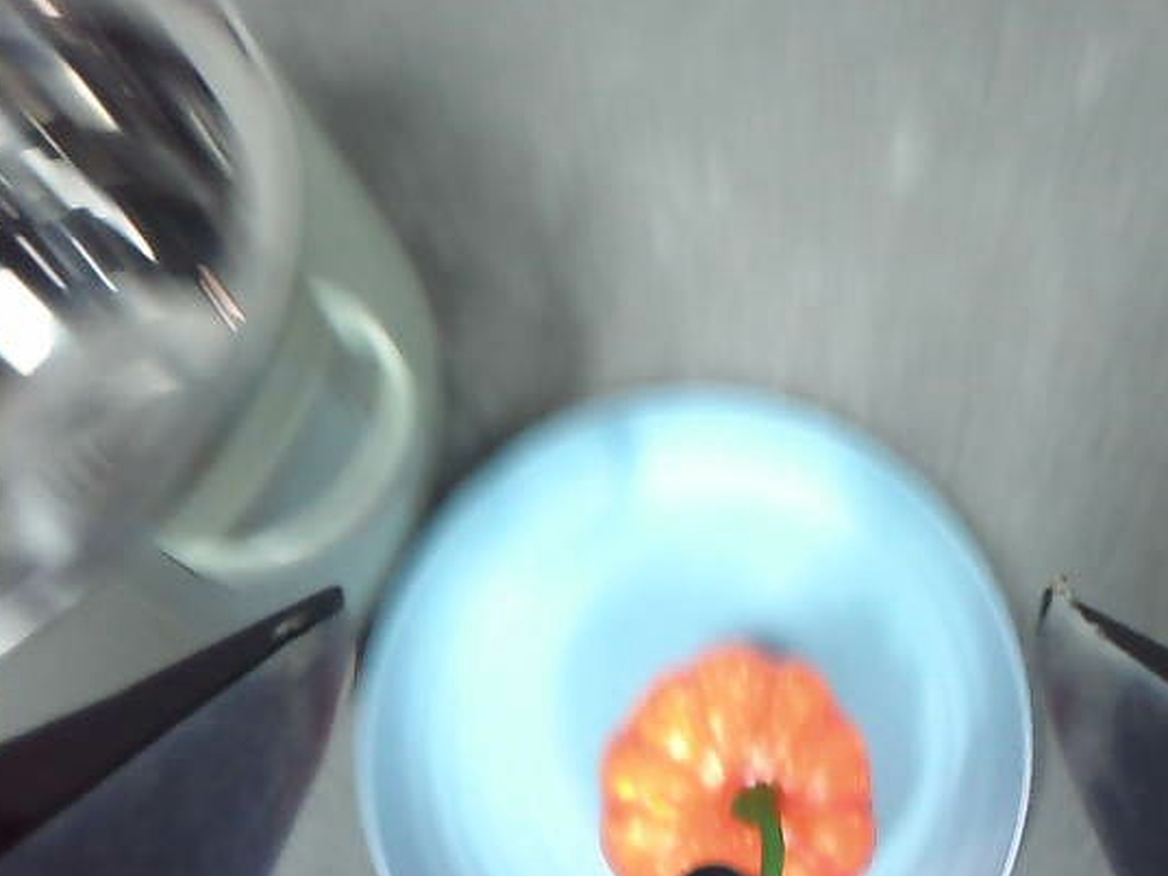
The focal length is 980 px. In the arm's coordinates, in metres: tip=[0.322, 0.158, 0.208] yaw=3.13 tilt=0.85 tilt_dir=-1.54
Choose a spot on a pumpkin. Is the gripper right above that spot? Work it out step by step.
Pumpkin: pixel (736, 770)
Going straight down, the gripper lands at: (713, 769)
Error right in the picture ≈ 0.006 m
Error up in the picture ≈ 0.000 m
Picture right, in the arm's axes = (cos(yaw), sin(yaw)) = (cos(3.13), sin(3.13)) = (-1.000, 0.012)
Picture up, in the arm's axes = (-sin(yaw), cos(yaw)) = (-0.012, -1.000)
Move = error right × picture right + error up × picture up = 0.006 × (-1.000, 0.012) + 0.000 × (-0.012, -1.000) = (-0.006, 0.000) m
Goal = tip + move = (0.322, 0.158) + (-0.006, 0.000) = (0.316, 0.158) m
Length of the move = √((-0.006)² + 0.000²) = 0.006 m
Lined up (within 0.02 m)? 0.006 < 0.02, so yes
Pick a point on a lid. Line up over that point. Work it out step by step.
Lid: pixel (142, 194)
Going straight down, the gripper lands at: (713, 769)
Error right in the picture ≈ -0.200 m
Error up in the picture ≈ 0.191 m
Picture right, in the arm's axes = (cos(yaw), sin(yaw)) = (cos(3.13), sin(3.13)) = (-1.000, 0.012)
Picture up, in the arm's axes = (-sin(yaw), cos(yaw)) = (-0.012, -1.000)
Move = error right × picture right + error up × picture up = -0.200 × (-1.000, 0.012) + 0.191 × (-0.012, -1.000) = (0.198, -0.193) m
Goal = tip + move = (0.322, 0.158) + (0.198, -0.193) = (0.520, -0.035) m
Length of the move = √(0.198² + (-0.193)²) = 0.277 m
Already lined up (within 0.02 m)? 0.277 ≥ 0.02, so no
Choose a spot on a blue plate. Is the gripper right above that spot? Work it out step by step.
Blue plate: pixel (653, 527)
Going straight down, the gripper lands at: (713, 769)
Error right in the picture ≈ -0.022 m
Error up in the picture ≈ 0.088 m
Picture right, in the arm's axes = (cos(yaw), sin(yaw)) = (cos(3.13), sin(3.13)) = (-1.000, 0.012)
Picture up, in the arm's axes = (-sin(yaw), cos(yaw)) = (-0.012, -1.000)
Move = error right × picture right + error up × picture up = -0.022 × (-1.000, 0.012) + 0.088 × (-0.012, -1.000) = (0.021, -0.088) m
Goal = tip + move = (0.322, 0.158) + (0.021, -0.088) = (0.343, 0.070) m
Length of the move = √(0.021² + (-0.088)²) = 0.090 m
Lined up (within 0.02 m)? 0.090 ≥ 0.02, so no
